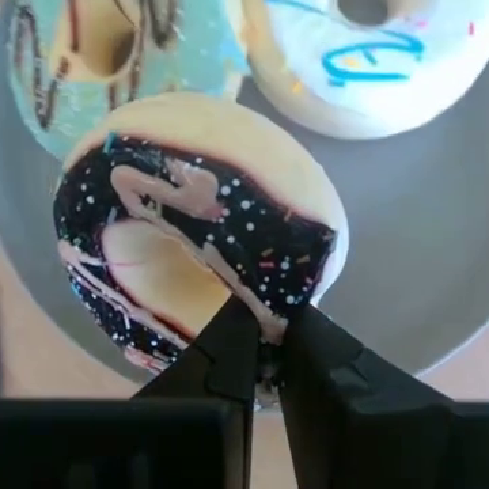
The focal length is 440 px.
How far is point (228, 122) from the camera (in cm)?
9.3
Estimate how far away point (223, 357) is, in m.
0.069
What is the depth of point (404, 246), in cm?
15.0
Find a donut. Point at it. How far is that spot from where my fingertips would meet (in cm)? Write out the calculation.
Where the fingertips would meet: pixel (270, 319), depth ≈ 10.9 cm
Donut: pixel (359, 80), depth ≈ 12.8 cm
Forward = object depth - fingertip depth = 12.8 - 10.9 = 1.9 cm
Right of the fingertips ≈ 2.8 cm
Down from the fingertips ≈ -6.6 cm
Distance = sqrt(forward^2 + right^2 + down^2) = sqrt(1.9^2 + 2.8^2 + (-6.6)^2) = 7.4 cm
